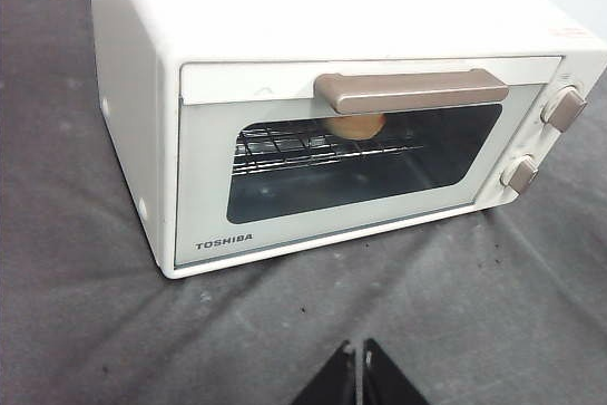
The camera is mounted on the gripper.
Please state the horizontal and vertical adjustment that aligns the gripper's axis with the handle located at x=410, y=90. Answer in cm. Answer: Move 2.9 cm right and 4.6 cm up.
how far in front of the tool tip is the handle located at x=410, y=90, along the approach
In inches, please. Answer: I'd say 7.5 in.
